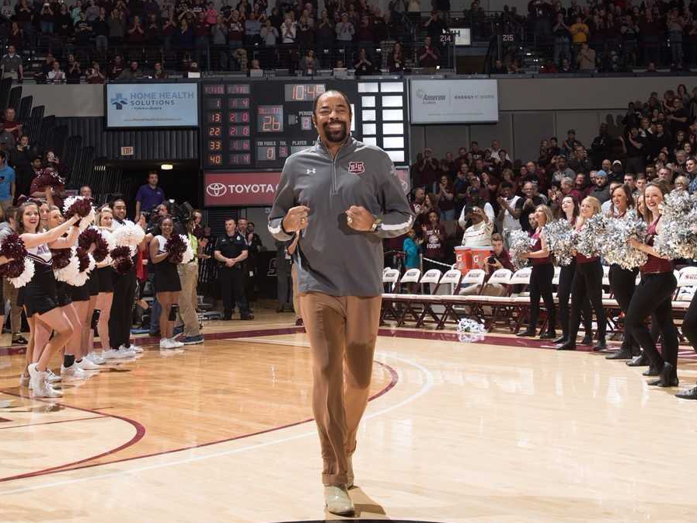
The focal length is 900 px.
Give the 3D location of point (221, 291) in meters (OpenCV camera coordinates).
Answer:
(-2.66, 0.62, 18.78)

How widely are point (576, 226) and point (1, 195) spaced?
9.41 metres

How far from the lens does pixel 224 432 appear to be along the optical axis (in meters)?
5.93

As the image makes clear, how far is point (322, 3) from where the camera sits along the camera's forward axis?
80.1 feet

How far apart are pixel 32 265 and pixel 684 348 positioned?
290 inches

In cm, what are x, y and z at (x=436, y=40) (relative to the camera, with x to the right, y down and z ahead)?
(209, -527, 2142)

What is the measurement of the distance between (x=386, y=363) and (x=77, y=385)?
321 cm

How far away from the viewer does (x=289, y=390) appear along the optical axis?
25.5 feet

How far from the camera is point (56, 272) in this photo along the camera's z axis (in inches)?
307

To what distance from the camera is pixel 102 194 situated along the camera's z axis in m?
18.9

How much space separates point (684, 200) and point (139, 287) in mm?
10511

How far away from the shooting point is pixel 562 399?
7.01m

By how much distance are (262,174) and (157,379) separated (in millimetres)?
10362

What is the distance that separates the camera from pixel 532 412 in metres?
6.46

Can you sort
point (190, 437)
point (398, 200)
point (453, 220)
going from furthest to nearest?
1. point (453, 220)
2. point (190, 437)
3. point (398, 200)

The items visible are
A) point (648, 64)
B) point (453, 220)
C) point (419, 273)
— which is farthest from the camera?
point (648, 64)

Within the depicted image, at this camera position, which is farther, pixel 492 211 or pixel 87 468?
pixel 492 211

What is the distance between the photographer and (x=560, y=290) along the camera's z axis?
1031 cm

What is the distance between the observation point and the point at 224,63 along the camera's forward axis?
20.8 meters

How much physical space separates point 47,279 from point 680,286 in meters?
7.15

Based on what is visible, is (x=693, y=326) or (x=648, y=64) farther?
(x=648, y=64)

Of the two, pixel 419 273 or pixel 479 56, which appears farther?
pixel 479 56

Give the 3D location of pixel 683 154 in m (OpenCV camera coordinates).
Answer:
(5.71, -1.83, 15.37)
